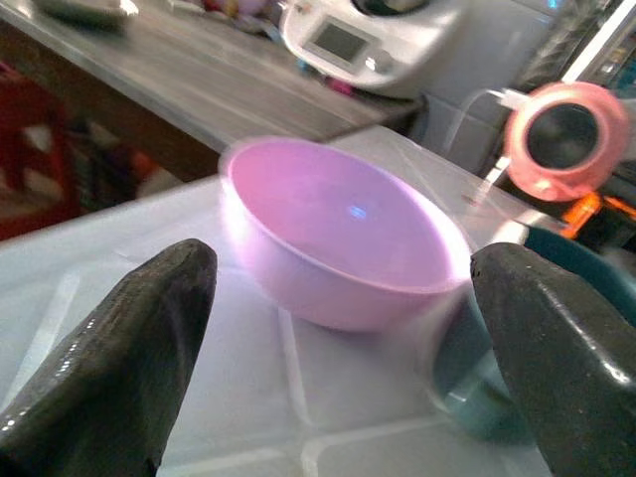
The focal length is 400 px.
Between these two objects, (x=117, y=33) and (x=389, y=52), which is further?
(x=389, y=52)

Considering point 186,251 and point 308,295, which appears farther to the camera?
point 308,295

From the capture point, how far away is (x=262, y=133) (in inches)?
17.29

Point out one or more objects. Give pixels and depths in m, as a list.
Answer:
- pink bowl (337,234): 0.290 m
- teal cup (478,379): 0.182 m

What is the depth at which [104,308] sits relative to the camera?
0.213 ft

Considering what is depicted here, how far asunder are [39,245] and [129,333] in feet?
0.584

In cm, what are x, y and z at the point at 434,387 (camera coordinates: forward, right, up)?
(22.3, 6.5, -8.5)

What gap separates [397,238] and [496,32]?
787mm

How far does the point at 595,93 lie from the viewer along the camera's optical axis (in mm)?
498

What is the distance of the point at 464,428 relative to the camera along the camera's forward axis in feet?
0.672

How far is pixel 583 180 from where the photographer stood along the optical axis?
0.528m

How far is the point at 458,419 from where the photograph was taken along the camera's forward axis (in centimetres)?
20.3

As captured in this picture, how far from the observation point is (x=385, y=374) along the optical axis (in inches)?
8.60

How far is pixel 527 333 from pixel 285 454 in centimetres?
12.3

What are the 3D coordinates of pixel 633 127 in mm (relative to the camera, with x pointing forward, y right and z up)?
(515, 405, 136)

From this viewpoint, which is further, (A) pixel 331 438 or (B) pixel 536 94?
(B) pixel 536 94

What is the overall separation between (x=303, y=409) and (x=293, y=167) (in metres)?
0.150

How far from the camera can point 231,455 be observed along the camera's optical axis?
6.06 inches
